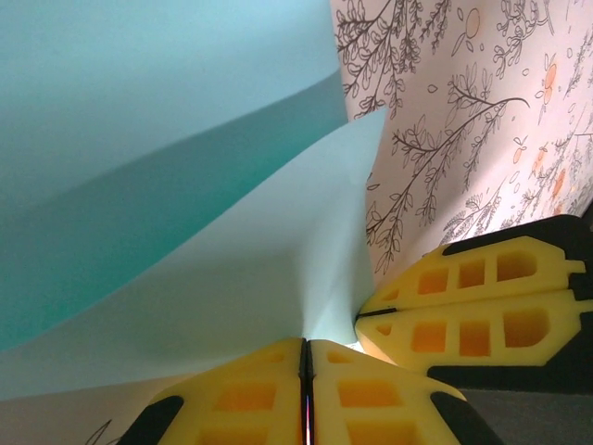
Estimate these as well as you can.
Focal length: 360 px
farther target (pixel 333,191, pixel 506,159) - Pixel 506,159.
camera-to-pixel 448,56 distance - 11.4 centimeters.
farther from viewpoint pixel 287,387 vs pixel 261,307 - Pixel 261,307.
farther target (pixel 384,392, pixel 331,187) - Pixel 331,187.
